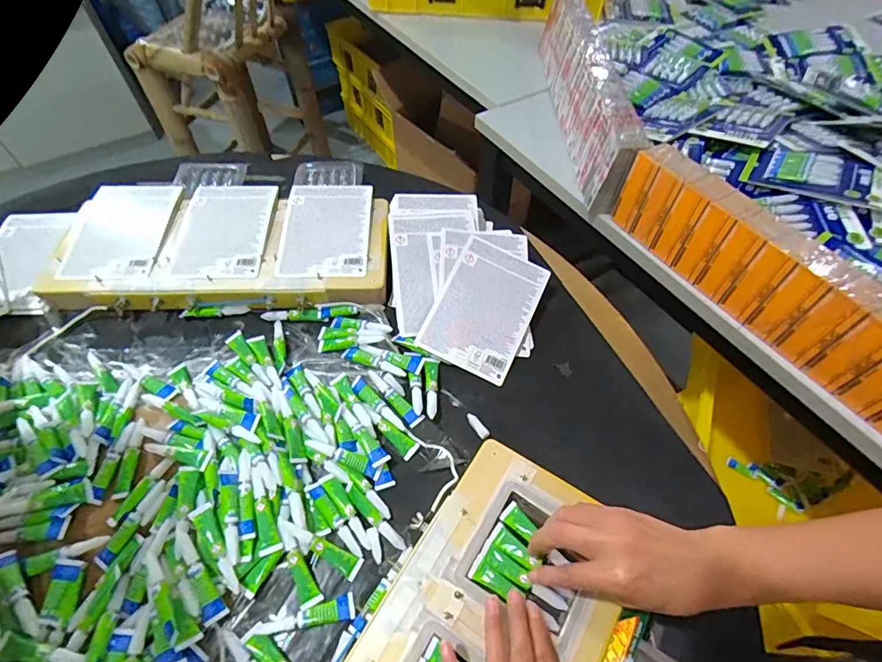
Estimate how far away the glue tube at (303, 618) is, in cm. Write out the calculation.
Edges: (255, 634), (353, 599)
Actual span ~ 9.0 cm
Span in pixels = sqrt((353 - 255)**2 + (634 - 599)**2) = 104 px
Focal length ~ 470 px
Depth = focal length * actual span / span in pixels = 470 * 9.0 / 104 = 40.7 cm
